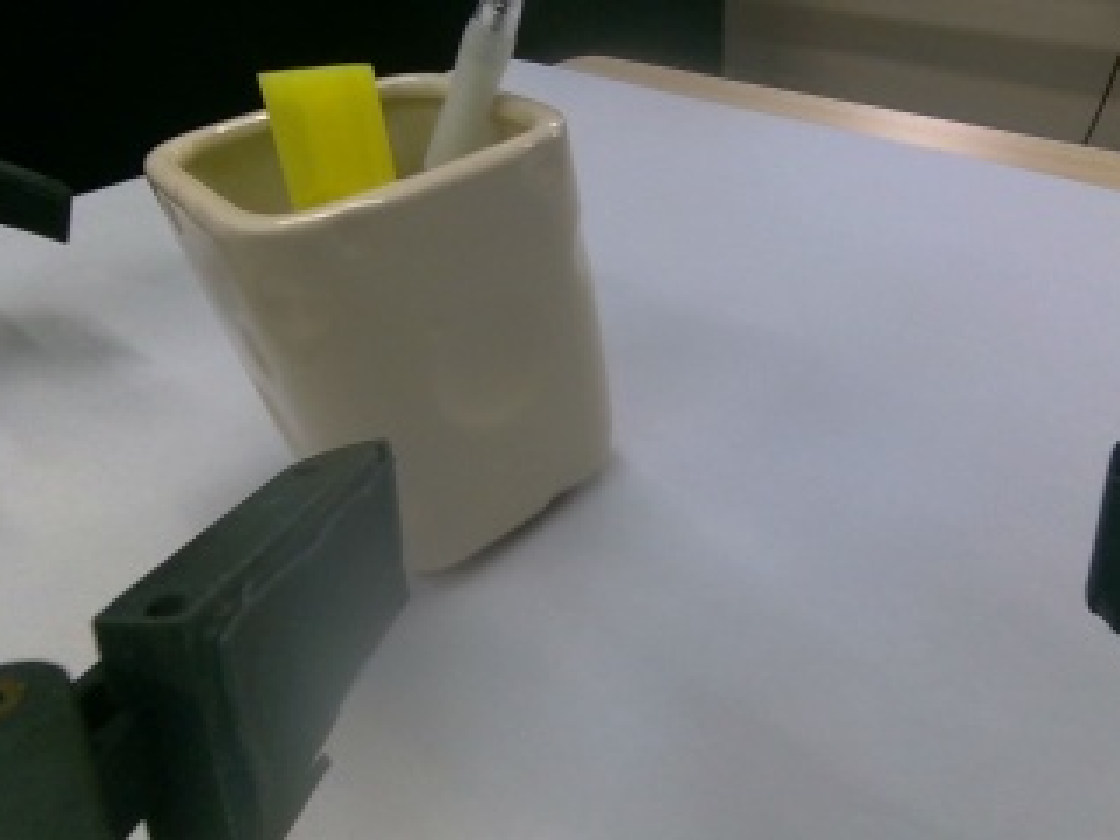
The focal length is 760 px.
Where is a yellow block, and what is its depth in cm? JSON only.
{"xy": [330, 120], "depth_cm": 16.4}
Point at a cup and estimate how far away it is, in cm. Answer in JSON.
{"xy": [407, 299], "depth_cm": 15.8}
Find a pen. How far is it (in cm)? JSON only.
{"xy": [477, 68], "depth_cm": 18.0}
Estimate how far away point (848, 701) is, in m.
0.17
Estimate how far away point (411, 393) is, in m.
0.17
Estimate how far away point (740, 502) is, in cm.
22.4
